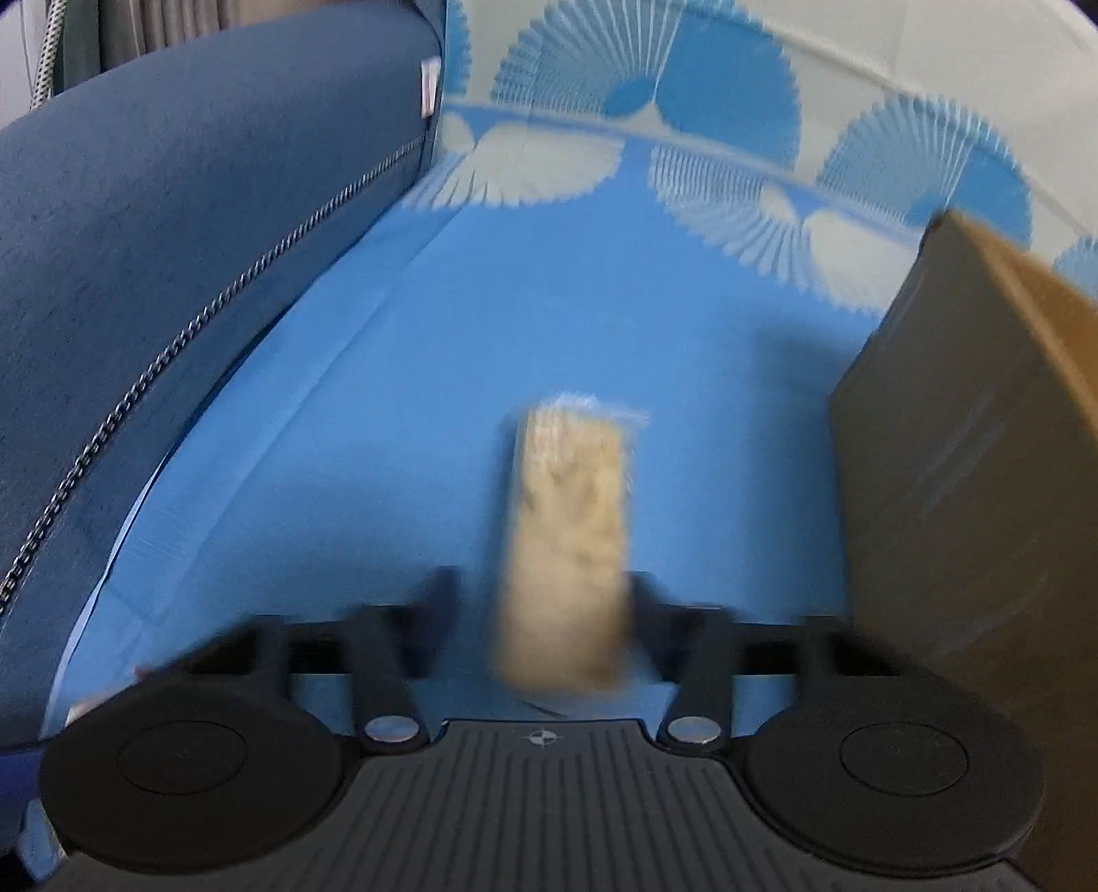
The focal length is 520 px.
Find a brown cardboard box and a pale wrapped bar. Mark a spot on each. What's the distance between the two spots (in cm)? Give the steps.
Brown cardboard box: pixel (961, 480), depth ~ 12.3 cm
Pale wrapped bar: pixel (565, 535), depth ~ 14.6 cm
Offset across the image ~ 12.7 cm
Depth offset = 14.6 - 12.3 = 2.3 cm
Straight-line distance = sqrt(offset across the image**2 + depth offset**2) = sqrt(12.7**2 + 2.3**2) = 12.9 cm
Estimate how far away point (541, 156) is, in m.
0.392
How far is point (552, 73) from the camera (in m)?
0.358
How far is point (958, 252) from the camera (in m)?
0.135
